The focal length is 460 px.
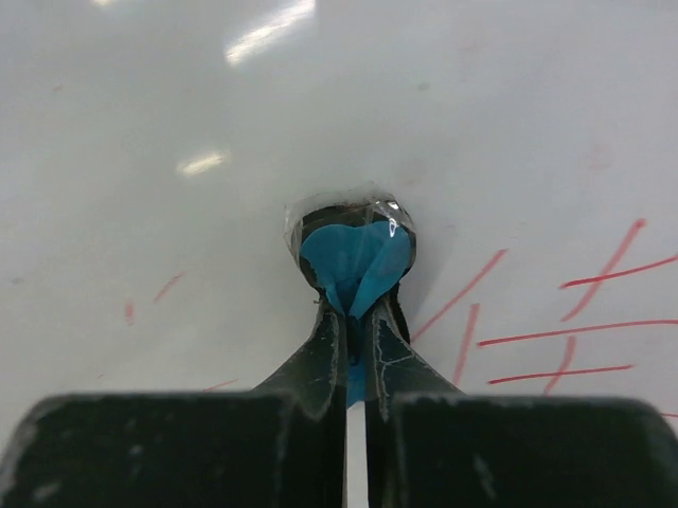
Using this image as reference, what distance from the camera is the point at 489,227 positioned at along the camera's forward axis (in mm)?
144

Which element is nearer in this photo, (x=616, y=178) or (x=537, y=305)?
(x=616, y=178)

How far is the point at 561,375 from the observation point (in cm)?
16.1

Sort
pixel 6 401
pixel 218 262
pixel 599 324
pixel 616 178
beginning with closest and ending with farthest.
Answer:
pixel 616 178, pixel 599 324, pixel 218 262, pixel 6 401

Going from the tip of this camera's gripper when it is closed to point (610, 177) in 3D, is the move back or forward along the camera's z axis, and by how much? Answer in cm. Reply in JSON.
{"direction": "back", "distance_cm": 2.1}

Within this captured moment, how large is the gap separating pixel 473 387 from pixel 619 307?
0.060 metres

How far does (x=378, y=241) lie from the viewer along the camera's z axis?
0.412 ft

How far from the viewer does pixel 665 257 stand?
134mm

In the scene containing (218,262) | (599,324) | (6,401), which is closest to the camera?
(599,324)

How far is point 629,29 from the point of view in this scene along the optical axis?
112mm

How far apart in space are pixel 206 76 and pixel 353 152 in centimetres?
5.2

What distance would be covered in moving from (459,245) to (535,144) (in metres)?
0.039

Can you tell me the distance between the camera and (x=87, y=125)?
0.163 meters

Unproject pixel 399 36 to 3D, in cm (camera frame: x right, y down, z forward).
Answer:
(1.7, -6.1, 12.7)

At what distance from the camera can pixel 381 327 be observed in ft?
0.373

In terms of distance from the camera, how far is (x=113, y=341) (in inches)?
7.70

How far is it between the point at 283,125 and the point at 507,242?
8.1cm

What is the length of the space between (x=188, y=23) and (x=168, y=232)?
7.2 centimetres

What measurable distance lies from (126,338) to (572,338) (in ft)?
0.570

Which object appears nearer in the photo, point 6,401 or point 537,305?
point 537,305

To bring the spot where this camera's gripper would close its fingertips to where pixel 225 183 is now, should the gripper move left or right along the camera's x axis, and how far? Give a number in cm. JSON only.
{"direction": "left", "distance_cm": 4.6}

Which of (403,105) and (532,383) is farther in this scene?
(532,383)

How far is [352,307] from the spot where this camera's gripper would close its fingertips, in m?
0.022

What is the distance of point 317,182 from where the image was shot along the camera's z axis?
0.152 meters

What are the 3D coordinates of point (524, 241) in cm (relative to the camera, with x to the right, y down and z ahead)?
(6.0, -0.4, 14.3)

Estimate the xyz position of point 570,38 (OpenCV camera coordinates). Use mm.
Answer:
(61, -57, 116)

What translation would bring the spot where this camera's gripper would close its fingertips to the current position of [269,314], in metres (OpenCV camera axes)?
(-0.033, 0.006, 0.030)
